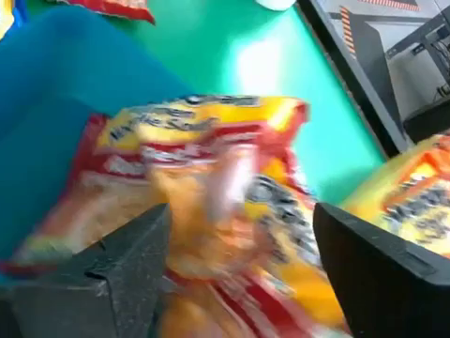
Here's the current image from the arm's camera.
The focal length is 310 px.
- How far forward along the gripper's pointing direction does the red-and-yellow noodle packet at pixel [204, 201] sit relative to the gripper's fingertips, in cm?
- About 1.1 centimetres.
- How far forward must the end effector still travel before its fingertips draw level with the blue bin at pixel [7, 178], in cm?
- About 5.9 centimetres.
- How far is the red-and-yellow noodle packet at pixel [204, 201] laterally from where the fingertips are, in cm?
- Left by 1.6 centimetres.
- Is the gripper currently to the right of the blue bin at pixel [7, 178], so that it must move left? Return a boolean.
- True
